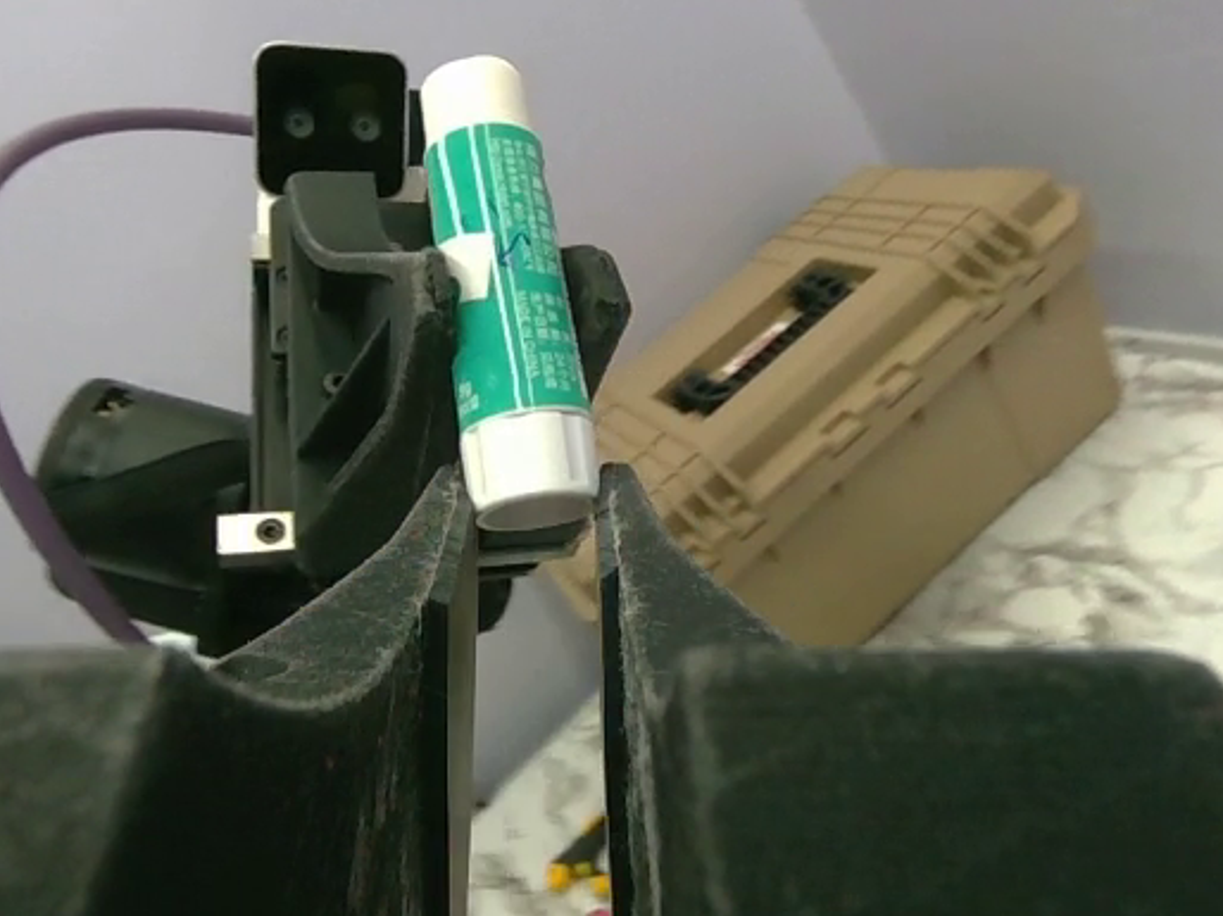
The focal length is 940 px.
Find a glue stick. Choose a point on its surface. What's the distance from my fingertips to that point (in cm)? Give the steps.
Where the fingertips would meet: pixel (551, 488), depth ~ 14.9 cm
Glue stick: pixel (519, 384), depth ~ 12.9 cm
Forward = object depth - fingertip depth = 12.9 - 14.9 = -2.0 cm
Right of the fingertips ~ -0.4 cm
Down from the fingertips ~ -1.7 cm
Distance = sqrt(forward**2 + right**2 + down**2) = sqrt((-2.0)**2 + (-0.4)**2 + (-1.7)**2) = 2.7 cm
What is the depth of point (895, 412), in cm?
60.3
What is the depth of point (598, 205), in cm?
78.5
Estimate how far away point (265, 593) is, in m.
0.285
